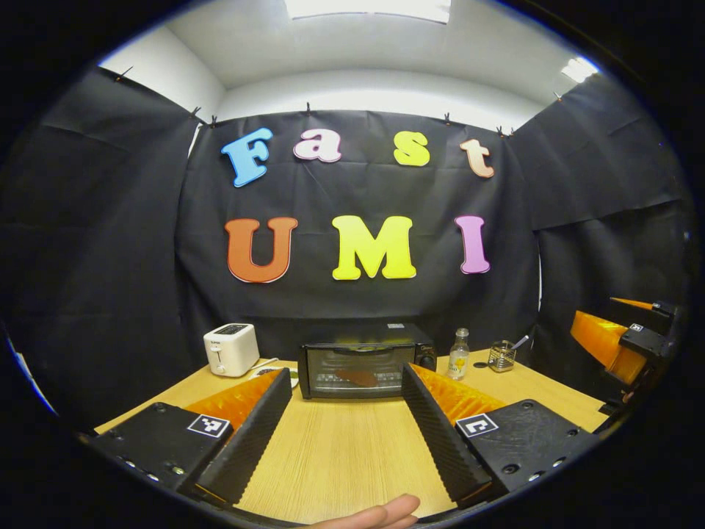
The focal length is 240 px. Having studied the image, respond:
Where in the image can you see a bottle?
(459,354)

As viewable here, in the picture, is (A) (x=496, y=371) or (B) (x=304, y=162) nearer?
(A) (x=496, y=371)

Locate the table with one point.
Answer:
(338, 455)

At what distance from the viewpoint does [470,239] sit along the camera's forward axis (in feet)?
2.922

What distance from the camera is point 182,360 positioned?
27.52 inches

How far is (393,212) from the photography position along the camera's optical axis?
3.078 ft

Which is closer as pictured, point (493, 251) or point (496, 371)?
point (496, 371)

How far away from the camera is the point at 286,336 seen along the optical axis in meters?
0.825

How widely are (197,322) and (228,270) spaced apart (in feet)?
0.984

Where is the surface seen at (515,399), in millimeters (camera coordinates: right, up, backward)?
(414, -380, -385)

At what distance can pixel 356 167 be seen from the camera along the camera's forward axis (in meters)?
0.932

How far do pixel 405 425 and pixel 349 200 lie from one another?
887mm

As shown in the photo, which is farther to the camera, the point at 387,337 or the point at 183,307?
the point at 183,307

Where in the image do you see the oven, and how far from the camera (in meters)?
[360,364], 0.496 meters

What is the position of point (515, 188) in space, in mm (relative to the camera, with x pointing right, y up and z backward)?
(816, 437, -913)

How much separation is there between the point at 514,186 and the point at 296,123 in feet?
3.715

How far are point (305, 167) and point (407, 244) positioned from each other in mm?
568

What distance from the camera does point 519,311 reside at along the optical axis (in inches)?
34.13

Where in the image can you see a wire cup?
(501, 357)

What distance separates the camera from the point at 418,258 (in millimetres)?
907

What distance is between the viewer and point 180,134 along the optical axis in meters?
0.682

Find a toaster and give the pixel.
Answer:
[230, 349]
